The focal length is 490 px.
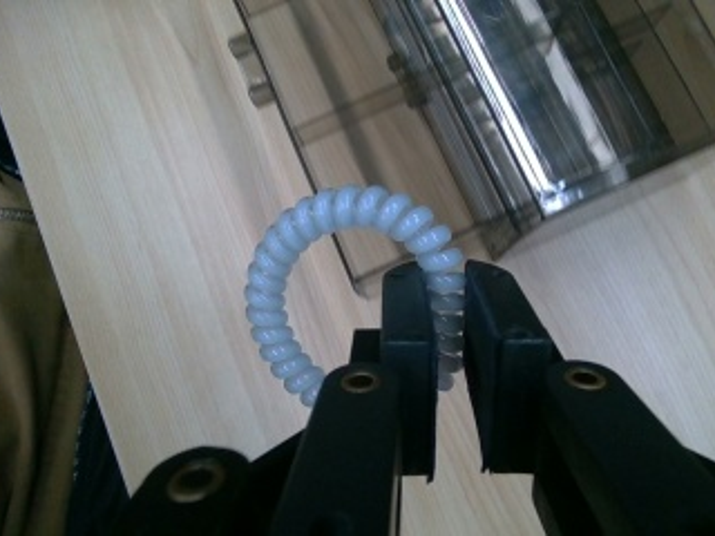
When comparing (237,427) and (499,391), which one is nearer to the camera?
(499,391)

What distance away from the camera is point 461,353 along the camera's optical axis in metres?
0.10

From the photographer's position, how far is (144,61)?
32.0cm

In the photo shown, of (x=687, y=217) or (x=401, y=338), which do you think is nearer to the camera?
(x=401, y=338)

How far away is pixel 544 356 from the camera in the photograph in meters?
0.07

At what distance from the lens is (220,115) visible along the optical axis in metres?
0.31

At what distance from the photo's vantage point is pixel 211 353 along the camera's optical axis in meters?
0.29

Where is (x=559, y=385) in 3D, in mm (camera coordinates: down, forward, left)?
(17, 66, -29)

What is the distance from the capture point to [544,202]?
0.18m

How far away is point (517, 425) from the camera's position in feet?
0.25

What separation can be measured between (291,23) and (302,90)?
0.154ft

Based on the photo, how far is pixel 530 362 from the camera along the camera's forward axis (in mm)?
73

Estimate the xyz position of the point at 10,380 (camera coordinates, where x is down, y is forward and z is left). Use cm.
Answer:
(6.8, 31.3, 20.9)

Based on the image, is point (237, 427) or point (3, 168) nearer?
point (237, 427)

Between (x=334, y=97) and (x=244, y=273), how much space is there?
0.12 metres

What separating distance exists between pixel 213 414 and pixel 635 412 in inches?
10.36

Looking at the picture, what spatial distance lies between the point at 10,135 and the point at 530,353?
1.176ft

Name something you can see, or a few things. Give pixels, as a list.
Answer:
- hair tie [311,257]
- box [557,101]
